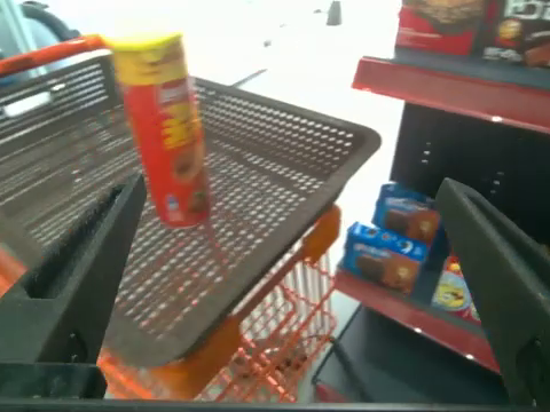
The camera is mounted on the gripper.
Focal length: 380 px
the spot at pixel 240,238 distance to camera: 0.436 metres.
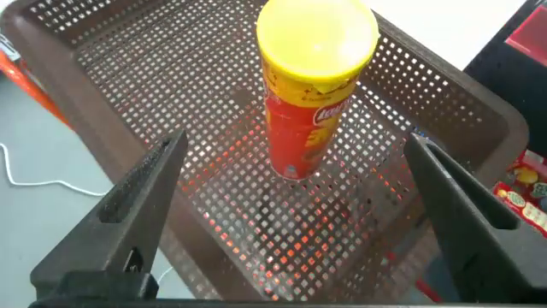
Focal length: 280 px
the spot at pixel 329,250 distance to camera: 0.323 metres.
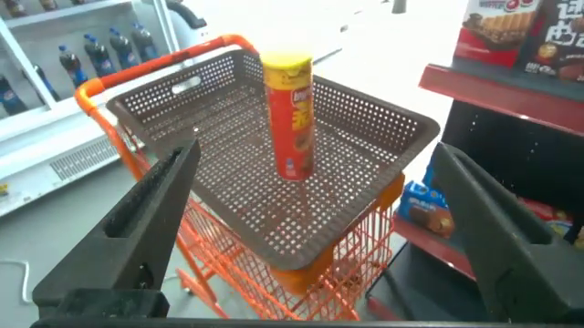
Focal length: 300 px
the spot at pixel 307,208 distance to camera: 0.464 metres.
